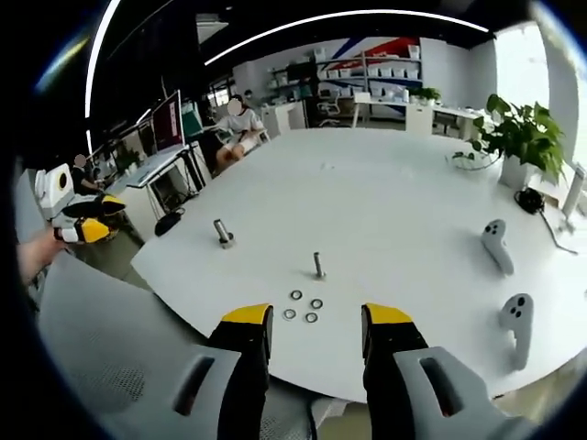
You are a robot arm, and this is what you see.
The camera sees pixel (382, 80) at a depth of 154.7 inches.
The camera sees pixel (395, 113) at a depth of 168.1 inches.
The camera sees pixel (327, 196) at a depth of 19.6 inches.
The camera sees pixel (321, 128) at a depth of 44.4 inches.
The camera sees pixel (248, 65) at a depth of 183.2 inches.
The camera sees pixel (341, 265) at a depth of 12.8 inches.
